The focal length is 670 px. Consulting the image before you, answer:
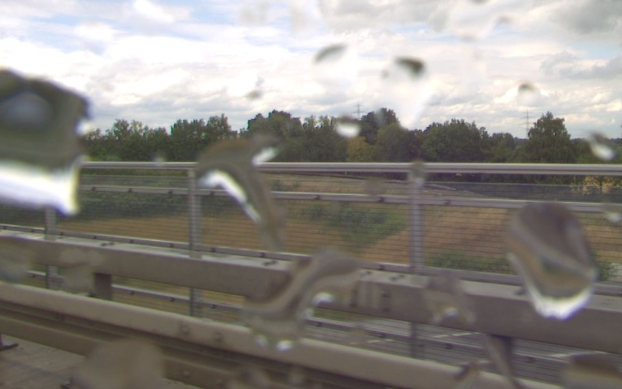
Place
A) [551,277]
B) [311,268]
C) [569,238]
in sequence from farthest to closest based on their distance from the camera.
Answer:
[569,238], [311,268], [551,277]

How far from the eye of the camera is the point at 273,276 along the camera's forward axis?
49699 mm

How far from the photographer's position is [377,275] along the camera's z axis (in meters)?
44.2

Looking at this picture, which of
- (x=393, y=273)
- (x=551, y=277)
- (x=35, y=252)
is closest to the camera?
(x=35, y=252)

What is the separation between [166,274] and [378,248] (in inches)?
895

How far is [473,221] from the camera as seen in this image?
237ft

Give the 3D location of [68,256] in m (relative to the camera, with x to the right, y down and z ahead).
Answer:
(-1.42, 0.35, 4.32)

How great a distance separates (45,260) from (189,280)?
4460cm

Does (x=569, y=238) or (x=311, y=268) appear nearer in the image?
(x=311, y=268)

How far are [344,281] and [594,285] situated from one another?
15.9 m

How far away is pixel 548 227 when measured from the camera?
6800 centimetres

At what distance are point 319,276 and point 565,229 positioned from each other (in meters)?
31.3

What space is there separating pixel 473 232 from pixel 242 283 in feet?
105

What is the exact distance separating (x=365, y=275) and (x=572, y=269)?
13.4 m

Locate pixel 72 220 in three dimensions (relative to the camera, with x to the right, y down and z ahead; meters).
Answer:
(-2.03, 0.21, 6.21)

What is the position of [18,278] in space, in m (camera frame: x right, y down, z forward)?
(-2.79, 0.77, 7.10)

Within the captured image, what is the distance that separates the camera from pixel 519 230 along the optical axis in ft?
224

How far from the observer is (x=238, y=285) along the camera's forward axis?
145ft

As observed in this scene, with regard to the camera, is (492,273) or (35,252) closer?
(35,252)

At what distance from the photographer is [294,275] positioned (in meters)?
46.3

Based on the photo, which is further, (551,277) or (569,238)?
(569,238)

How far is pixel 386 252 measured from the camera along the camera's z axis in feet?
189

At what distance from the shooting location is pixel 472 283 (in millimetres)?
39864
